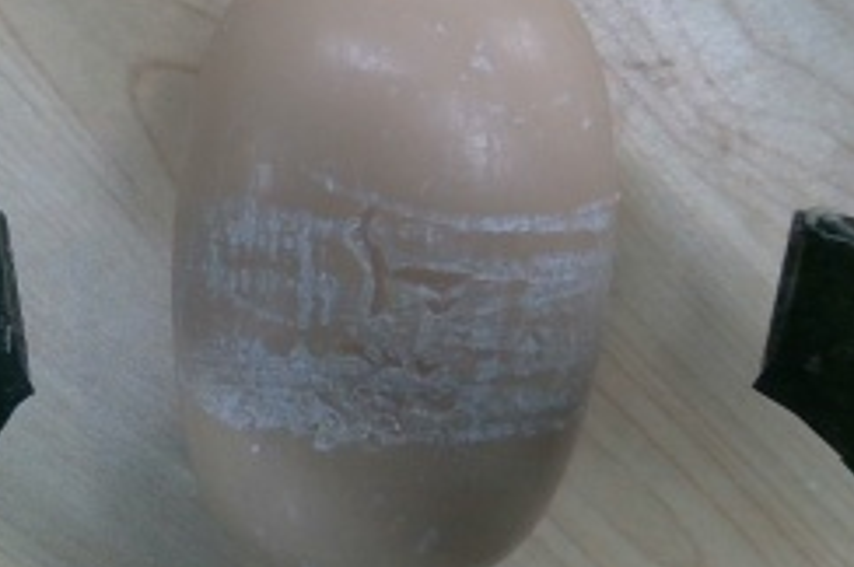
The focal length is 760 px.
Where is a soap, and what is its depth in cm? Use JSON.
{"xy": [397, 211], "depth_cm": 7.6}
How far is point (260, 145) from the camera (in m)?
0.077
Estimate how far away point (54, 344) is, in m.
0.123
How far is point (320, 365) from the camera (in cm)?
8.1
